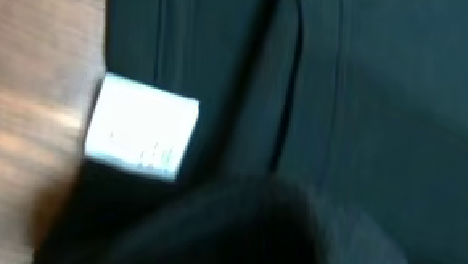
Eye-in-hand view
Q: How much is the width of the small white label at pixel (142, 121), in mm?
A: 33 mm
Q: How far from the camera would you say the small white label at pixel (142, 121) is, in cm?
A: 18.2 cm
